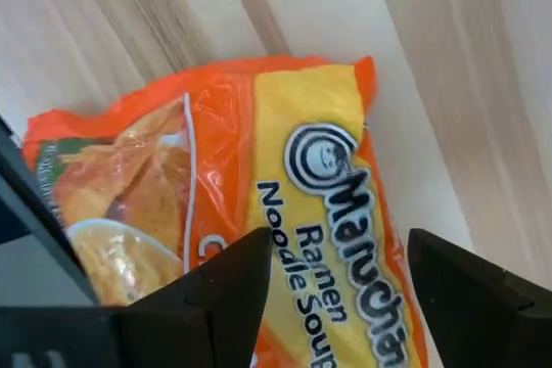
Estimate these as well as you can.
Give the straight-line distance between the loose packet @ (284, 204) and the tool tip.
2.3 centimeters

